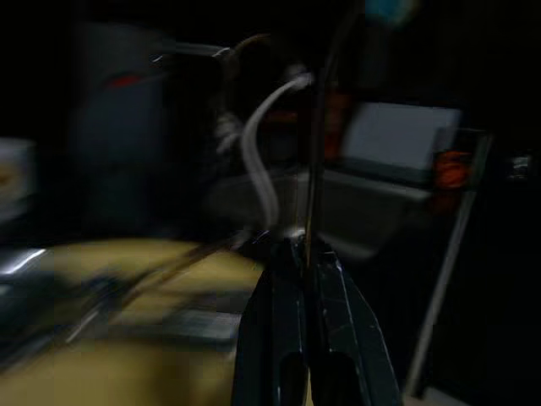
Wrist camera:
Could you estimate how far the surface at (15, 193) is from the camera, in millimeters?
The surface at (15, 193) sits about 387 millimeters away.
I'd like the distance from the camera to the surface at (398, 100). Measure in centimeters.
It's roughly 85.5 centimeters from the lens.
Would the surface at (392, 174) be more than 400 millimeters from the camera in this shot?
Yes
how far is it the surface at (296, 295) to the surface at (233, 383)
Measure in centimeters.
About 2.4 centimeters.
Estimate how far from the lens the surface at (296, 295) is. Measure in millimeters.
It's 80 millimeters away.
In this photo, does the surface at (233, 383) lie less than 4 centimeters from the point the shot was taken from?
No
